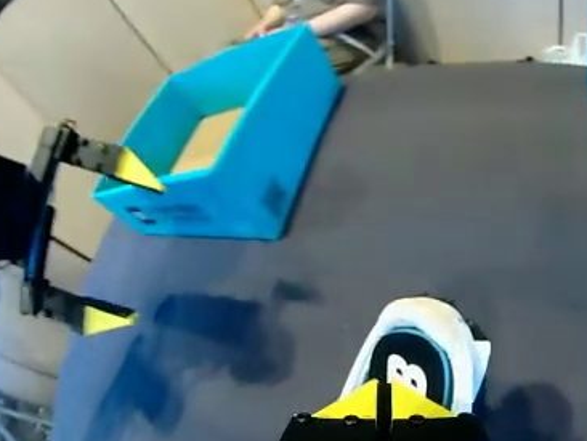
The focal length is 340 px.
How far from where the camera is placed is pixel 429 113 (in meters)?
0.427

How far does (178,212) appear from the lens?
464 millimetres

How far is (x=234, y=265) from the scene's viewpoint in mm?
456

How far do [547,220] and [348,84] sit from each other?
0.404 metres

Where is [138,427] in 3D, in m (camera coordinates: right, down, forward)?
(-0.263, 0.296, 0.413)

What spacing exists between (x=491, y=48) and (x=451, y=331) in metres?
1.673

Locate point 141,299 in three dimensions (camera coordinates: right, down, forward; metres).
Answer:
(-0.274, 0.125, 0.543)

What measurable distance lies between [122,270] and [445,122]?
2.090 feet

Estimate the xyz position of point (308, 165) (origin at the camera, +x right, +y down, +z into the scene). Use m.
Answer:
(0.020, -0.078, 0.483)

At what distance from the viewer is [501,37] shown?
3.999ft

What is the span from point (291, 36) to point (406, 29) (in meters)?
1.221

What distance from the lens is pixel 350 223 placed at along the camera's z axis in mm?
393

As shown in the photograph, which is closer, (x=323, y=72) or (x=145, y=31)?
(x=323, y=72)

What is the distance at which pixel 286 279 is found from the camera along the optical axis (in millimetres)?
398

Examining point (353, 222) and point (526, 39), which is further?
point (526, 39)

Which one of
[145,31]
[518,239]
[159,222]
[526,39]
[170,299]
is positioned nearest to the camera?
[518,239]

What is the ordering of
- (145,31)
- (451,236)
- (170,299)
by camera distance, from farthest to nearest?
(145,31) → (170,299) → (451,236)

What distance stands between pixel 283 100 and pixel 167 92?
377 millimetres

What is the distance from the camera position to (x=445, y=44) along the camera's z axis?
1.390 metres

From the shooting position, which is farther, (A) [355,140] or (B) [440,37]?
(B) [440,37]

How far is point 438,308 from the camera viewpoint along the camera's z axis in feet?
0.630

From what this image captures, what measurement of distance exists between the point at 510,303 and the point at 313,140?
0.350m

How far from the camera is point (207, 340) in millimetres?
416
